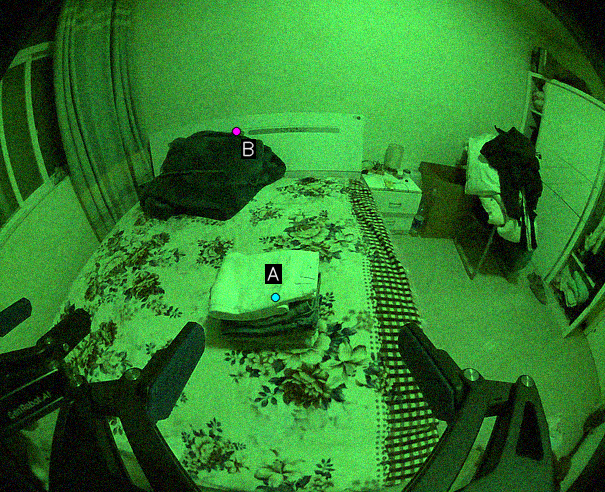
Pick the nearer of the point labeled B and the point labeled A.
the point labeled A
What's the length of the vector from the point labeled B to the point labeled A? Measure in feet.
approximately 5.2 ft
